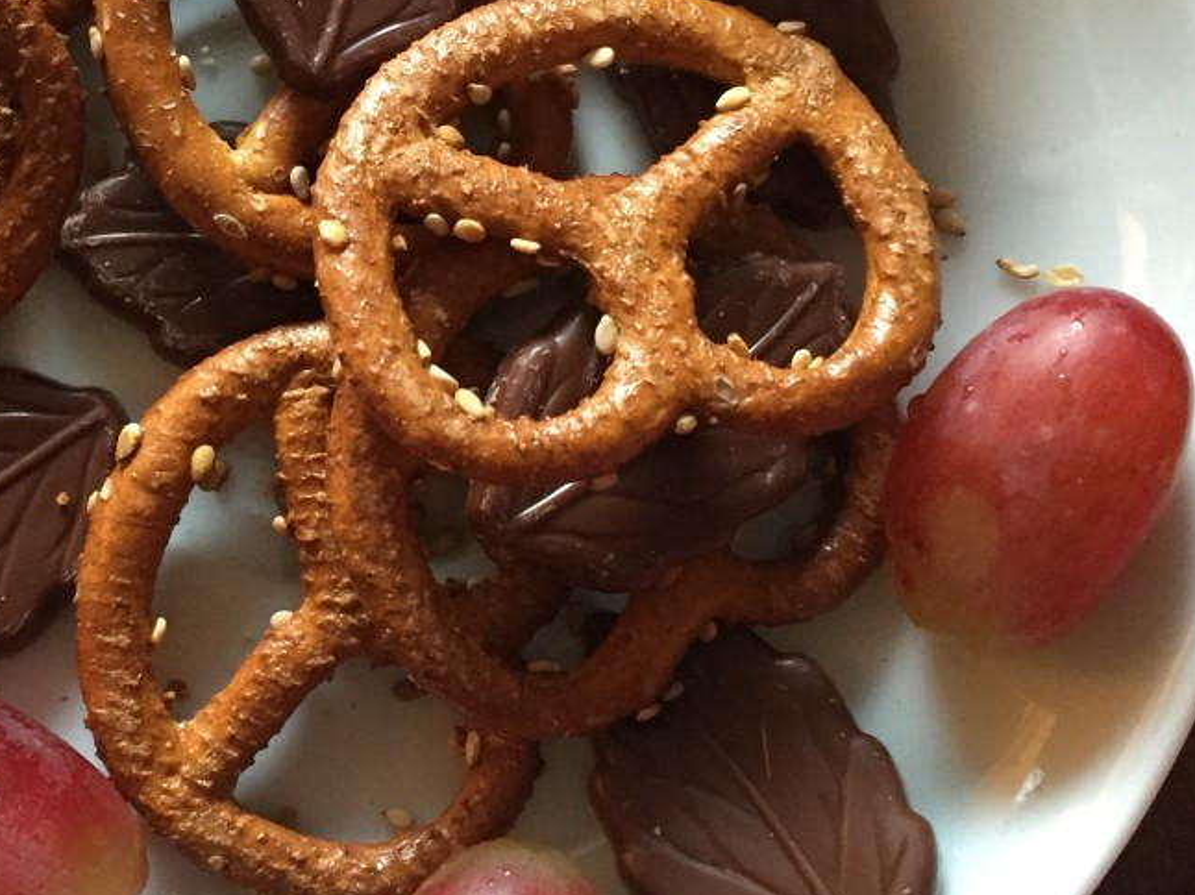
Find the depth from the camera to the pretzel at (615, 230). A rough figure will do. 8 inches
